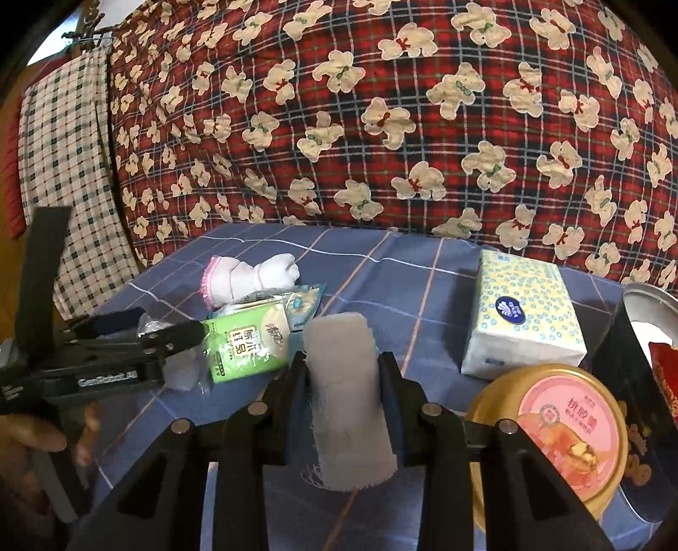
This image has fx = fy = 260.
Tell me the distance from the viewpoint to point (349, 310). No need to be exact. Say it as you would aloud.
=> Two hundred forty-nine millimetres.
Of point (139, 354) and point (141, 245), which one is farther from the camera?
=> Point (141, 245).
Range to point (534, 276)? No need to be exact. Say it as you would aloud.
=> One hundred eighty-four millimetres.
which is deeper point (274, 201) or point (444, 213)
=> Point (274, 201).
